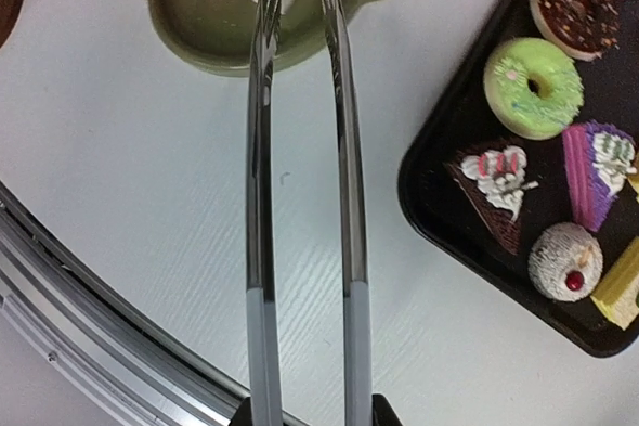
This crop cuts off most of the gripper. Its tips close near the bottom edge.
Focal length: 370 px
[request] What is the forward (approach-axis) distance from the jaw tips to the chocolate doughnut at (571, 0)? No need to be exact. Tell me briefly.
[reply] Close to 168mm.
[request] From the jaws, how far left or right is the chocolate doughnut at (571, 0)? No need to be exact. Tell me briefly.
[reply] About 176mm right.
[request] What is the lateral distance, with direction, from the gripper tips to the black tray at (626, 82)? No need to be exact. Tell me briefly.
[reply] My estimate is 244mm right.
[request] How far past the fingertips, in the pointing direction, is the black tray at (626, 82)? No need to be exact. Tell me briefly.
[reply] That'd be 171mm.
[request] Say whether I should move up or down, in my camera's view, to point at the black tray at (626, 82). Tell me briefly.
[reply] Up, in its own frame.
